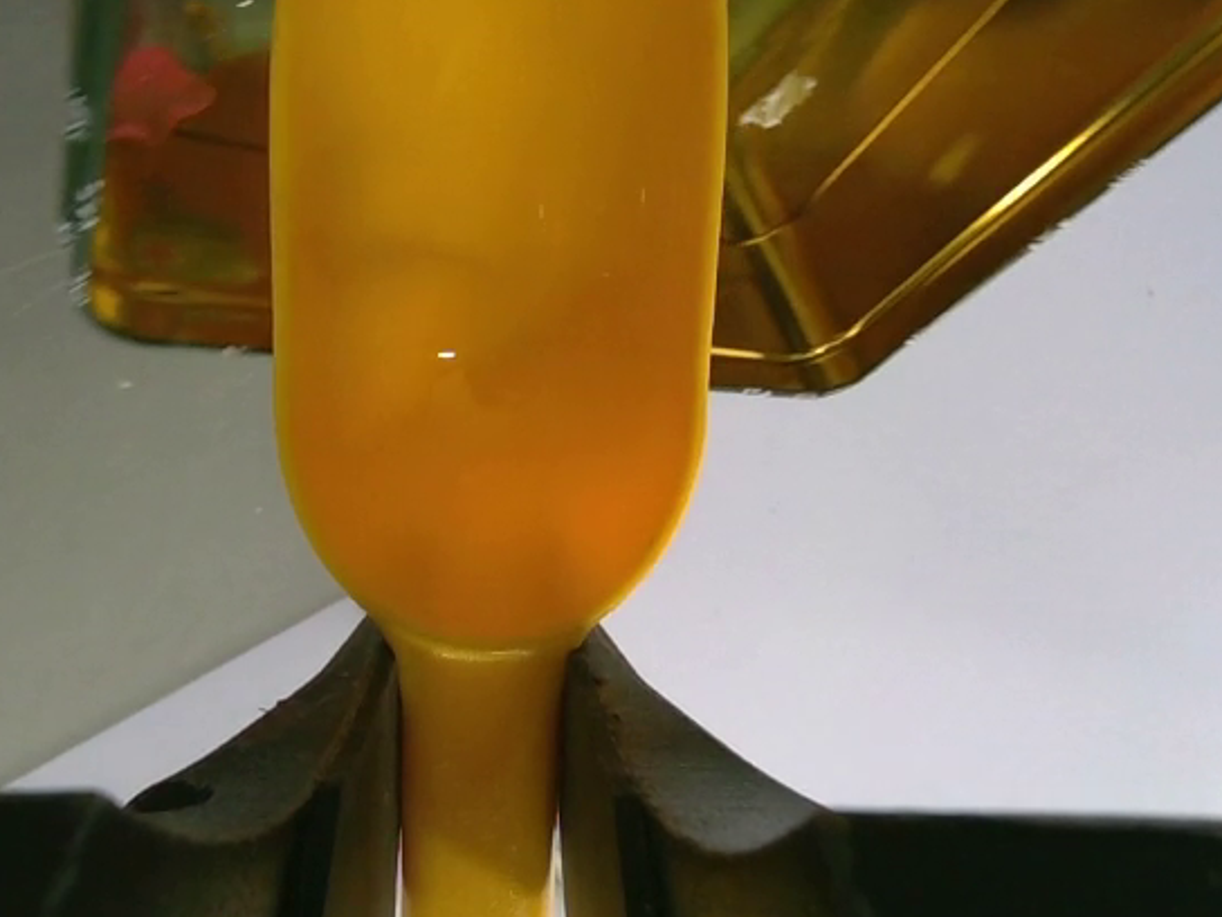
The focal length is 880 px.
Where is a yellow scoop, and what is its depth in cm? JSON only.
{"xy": [497, 86], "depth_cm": 8.8}
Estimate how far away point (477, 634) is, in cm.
10.3
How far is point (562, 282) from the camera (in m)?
0.094
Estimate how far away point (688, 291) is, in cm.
10.2
